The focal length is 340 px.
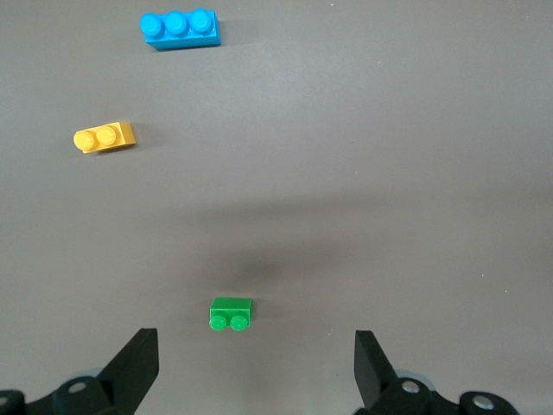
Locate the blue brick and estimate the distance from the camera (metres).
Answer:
(181, 28), 0.421 metres

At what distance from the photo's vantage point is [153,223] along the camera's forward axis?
0.54 metres

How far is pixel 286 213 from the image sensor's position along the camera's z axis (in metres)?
0.54

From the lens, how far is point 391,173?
522mm

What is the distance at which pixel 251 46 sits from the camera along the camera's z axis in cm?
47.3

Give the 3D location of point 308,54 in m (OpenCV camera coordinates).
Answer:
(0.042, -0.223, 0.477)

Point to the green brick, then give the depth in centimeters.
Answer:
(231, 314), 53.3 centimeters

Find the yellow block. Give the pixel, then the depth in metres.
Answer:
(105,137), 0.453 metres

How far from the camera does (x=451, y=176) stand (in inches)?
20.62

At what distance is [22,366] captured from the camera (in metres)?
0.60

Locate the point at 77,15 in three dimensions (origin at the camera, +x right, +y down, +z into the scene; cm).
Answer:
(-27.9, -27.0, 46.0)

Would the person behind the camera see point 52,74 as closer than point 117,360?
No

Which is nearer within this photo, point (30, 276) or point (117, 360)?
point (117, 360)

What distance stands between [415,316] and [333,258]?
18.7 cm

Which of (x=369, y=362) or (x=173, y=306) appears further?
(x=173, y=306)

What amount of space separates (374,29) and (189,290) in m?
0.50

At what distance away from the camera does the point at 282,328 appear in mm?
590

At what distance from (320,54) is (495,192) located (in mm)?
349

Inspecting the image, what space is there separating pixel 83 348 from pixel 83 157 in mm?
345

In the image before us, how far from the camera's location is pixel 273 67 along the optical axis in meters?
0.48
